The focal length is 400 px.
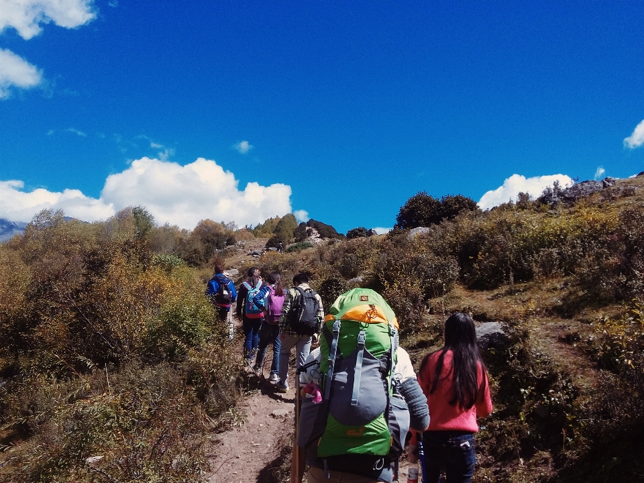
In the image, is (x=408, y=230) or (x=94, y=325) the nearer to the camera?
(x=94, y=325)

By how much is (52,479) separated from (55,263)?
35.0 ft

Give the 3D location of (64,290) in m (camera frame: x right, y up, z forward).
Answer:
(-6.45, -1.24, 10.06)

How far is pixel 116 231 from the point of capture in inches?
1009

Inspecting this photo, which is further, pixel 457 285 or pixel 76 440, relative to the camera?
pixel 457 285

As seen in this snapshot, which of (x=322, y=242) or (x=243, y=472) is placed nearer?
(x=243, y=472)

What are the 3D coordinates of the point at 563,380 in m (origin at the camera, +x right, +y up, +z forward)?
(2.67, -1.53, 4.44)

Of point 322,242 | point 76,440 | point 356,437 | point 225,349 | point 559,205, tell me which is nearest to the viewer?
point 356,437

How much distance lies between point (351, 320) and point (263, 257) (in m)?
22.2

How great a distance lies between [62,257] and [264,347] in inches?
458

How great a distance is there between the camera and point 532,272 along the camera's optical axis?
805 centimetres

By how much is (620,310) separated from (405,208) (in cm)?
1290

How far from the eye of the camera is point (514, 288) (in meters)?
7.73

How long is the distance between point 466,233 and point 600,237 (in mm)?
3078

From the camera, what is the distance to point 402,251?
10.6 m

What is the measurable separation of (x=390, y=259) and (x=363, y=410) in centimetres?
811

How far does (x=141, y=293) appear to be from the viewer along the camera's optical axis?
396 inches

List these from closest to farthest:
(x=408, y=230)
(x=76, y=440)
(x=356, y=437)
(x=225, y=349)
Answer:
(x=356, y=437) → (x=76, y=440) → (x=225, y=349) → (x=408, y=230)

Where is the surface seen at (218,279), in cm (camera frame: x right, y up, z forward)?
(-222, -81, 862)

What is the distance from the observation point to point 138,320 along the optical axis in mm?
9023

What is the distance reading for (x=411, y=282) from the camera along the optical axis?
856cm

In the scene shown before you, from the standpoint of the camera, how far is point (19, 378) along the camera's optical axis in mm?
9992

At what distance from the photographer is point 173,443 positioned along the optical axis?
16.0 ft
